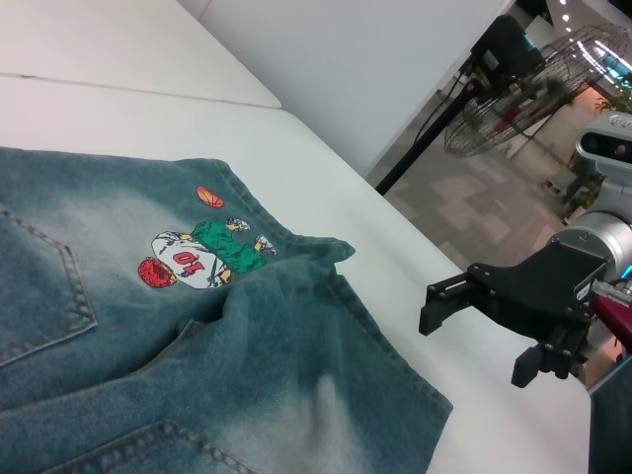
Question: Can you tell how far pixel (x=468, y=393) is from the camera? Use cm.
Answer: 56.6 cm

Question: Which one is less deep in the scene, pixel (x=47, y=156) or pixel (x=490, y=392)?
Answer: Pixel (x=47, y=156)

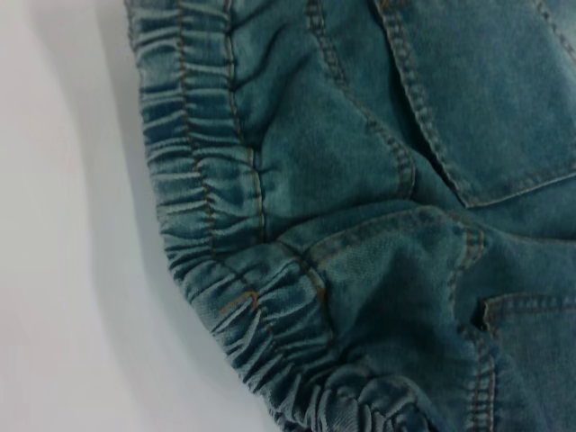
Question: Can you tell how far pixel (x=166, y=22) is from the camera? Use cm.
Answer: 21.5 cm

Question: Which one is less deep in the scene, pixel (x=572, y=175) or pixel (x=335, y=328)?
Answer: Pixel (x=335, y=328)

